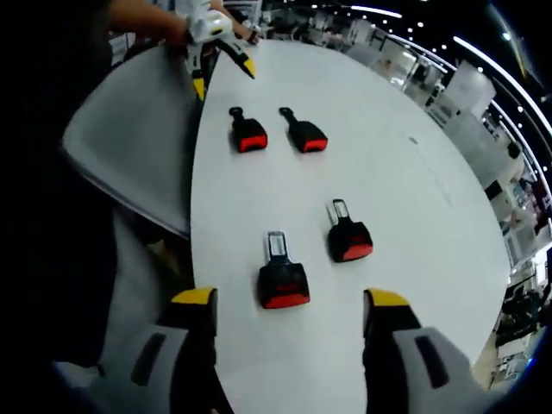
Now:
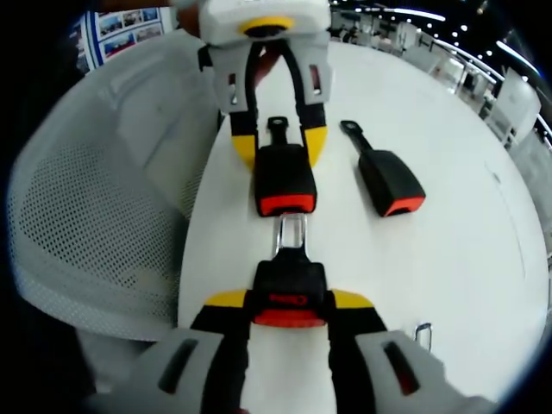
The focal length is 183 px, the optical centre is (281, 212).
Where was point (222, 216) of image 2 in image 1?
[214, 158]
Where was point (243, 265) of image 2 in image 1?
[230, 177]
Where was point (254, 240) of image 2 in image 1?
[234, 166]
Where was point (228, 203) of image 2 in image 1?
[217, 152]
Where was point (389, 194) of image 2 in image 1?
[304, 139]
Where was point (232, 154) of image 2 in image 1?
[213, 129]
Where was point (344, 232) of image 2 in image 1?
[281, 160]
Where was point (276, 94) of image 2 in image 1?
[235, 92]
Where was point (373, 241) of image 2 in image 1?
[298, 163]
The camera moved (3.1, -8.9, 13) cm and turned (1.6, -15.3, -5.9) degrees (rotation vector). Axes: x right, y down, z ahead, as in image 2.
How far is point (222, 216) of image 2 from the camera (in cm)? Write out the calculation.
In image 1: (214, 158)
Lens distortion: too large to triangulate
Depth ≈ 16.3 cm
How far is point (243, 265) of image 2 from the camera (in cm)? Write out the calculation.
In image 1: (230, 177)
Lens distortion: small
Corrected for the turn = (230, 177) rotated by (-1.6, 15.3, 5.9) degrees = (284, 181)
Shift in y = 181 - 265 = -84 px
Pixels from centre = 181 - 212 = -31 px
Depth = (focal length · move down - pixels from centre · move ahead) / shift = (183 · (-8.9) - (-31) · 13) / (-84) = (-1628.7 - (-403)) / (-84) = -1225.7 / (-84) = 14.6 cm
